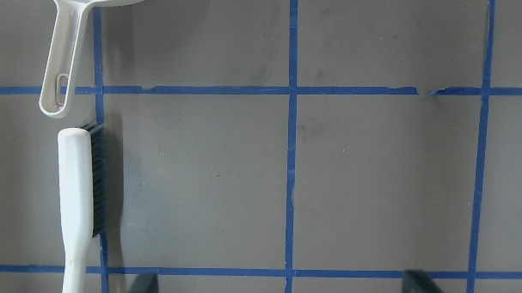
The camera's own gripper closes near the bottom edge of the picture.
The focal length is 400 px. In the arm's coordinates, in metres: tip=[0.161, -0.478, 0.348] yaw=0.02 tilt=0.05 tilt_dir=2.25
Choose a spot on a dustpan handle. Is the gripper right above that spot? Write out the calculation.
Dustpan handle: at (68, 38)
Spot straight below the gripper: (268, 168)
Offset right in the picture ≈ -0.225 m
Offset up in the picture ≈ 0.159 m
Picture right, in the arm's axes = (cos(yaw), sin(yaw)) = (cos(0.02), sin(0.02)) = (1.000, 0.020)
Picture up, in the arm's axes = (-sin(yaw), cos(yaw)) = (-0.020, 1.000)
Move = offset right × picture right + offset up × picture up = -0.225 × (1.000, 0.020) + 0.159 × (-0.020, 1.000) = (-0.228, 0.154) m
New position = tip + move = (0.161, -0.478) + (-0.228, 0.154) = (-0.067, -0.324) m
Length of the move = √((-0.228)² + 0.154²) = 0.275 m
Lined up (within 0.02 m)? 0.275 ≥ 0.02, so no
